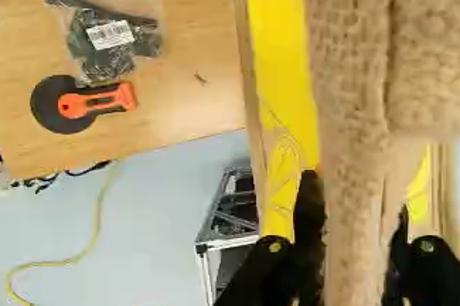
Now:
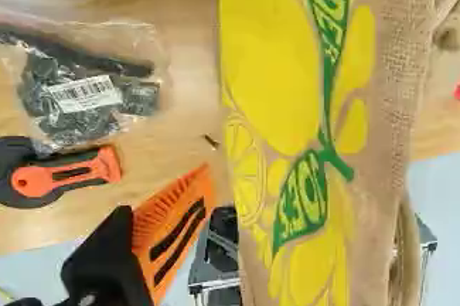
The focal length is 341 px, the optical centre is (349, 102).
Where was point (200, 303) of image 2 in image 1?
[206, 266]
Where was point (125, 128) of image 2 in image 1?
[138, 68]
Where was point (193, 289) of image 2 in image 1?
[199, 249]
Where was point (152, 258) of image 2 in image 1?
moved
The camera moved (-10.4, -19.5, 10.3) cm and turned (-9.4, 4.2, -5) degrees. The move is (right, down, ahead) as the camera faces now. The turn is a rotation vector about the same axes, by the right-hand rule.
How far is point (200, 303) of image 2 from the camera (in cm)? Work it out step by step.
Match in image 1: (206, 266)
Lens distortion: small
With the camera's turn undone = (206, 266) rotated by (9.4, -4.2, 5) degrees = (174, 193)
Parallax in y = 193 - 303 = -110 px
Pixels from centre = 193 - 102 = 91 px
Depth = (focal length × move down - pixels from centre × move ahead) / parallax = (341 × (-19.5) - 91 × 10.3) / (-110) = (-6649.5 - 937.3) / (-110) = -7586.8 / (-110) = 69.0 cm
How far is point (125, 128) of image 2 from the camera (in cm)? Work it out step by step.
Match in image 1: (138, 68)
Lens distortion: small
With the camera's turn undone = (138, 68) rotated by (9.4, -4.2, 5) degrees = (100, -15)
Parallax in y = -15 - 128 = -143 px
Pixels from centre = -15 - 102 = -117 px
Depth = (focal length × move down - pixels from centre × move ahead) / parallax = (341 × (-19.5) - (-117) × 10.3) / (-143) = (-6649.5 - (-1205.1)) / (-143) = -5444.4 / (-143) = 38.1 cm
